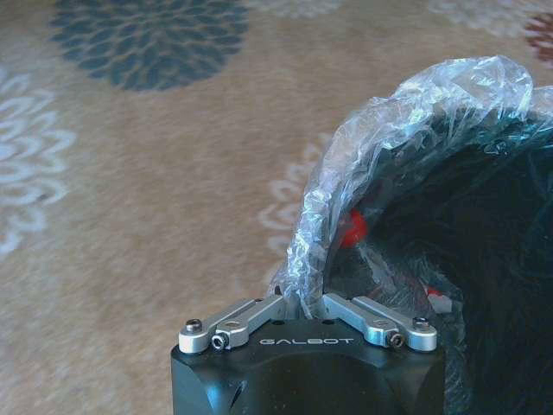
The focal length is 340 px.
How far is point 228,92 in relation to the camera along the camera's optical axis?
0.634 m

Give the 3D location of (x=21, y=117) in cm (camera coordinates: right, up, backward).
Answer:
(-43.2, 16.1, -56.8)

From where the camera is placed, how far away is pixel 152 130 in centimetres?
58.7

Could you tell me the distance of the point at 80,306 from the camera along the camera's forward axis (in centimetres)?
46.8

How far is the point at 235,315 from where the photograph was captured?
15.2cm

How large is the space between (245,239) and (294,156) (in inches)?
6.89

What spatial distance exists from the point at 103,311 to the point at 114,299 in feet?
0.068

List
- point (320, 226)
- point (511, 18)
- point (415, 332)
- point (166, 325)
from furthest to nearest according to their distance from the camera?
point (511, 18), point (166, 325), point (320, 226), point (415, 332)

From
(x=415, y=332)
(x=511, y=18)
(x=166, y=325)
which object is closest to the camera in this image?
(x=415, y=332)

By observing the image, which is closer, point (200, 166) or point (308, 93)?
point (200, 166)

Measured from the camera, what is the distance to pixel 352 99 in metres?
0.661

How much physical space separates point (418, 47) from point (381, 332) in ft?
2.549

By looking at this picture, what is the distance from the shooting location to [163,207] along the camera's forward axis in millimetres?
536

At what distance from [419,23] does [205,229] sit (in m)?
0.671

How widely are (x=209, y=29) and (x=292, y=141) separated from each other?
30.7 cm

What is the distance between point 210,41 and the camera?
26.66 inches

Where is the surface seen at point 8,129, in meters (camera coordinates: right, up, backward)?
(-0.445, 0.138, -0.557)

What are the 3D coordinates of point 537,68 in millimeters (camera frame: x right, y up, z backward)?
(577, 321, -752)

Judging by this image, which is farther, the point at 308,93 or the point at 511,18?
the point at 511,18

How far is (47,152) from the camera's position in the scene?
0.549 metres

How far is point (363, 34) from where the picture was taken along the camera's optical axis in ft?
2.404

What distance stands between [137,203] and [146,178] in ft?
0.149
